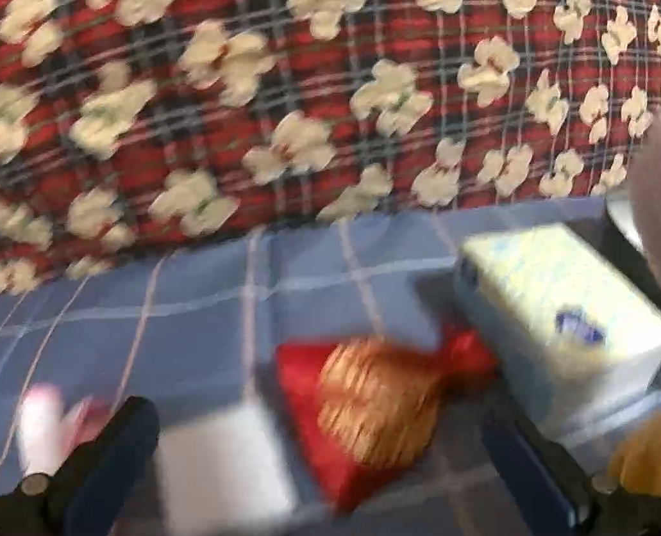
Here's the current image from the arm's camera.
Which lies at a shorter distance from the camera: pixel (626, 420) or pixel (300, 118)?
Pixel (626, 420).
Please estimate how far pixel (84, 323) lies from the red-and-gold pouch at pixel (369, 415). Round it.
~26 cm.
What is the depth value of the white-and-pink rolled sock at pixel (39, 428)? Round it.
~14 cm.
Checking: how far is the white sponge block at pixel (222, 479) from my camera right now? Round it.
~14 cm.
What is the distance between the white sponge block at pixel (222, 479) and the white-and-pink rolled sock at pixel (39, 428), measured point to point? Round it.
~10 cm.
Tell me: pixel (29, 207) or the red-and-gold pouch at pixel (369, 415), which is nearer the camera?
The red-and-gold pouch at pixel (369, 415).
